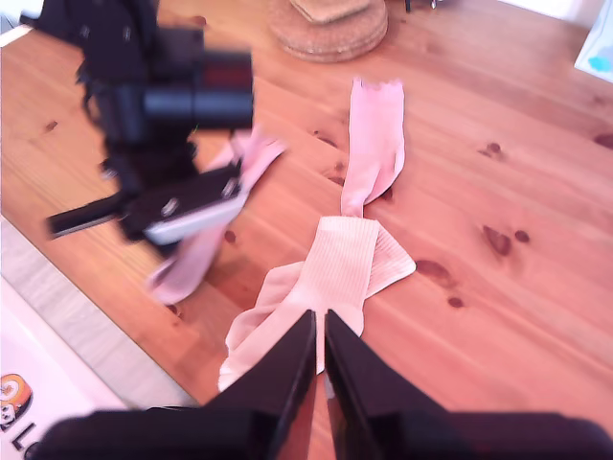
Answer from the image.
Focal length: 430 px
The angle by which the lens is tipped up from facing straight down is 35°.
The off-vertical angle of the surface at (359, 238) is 67°.
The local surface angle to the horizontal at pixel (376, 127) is 2°.
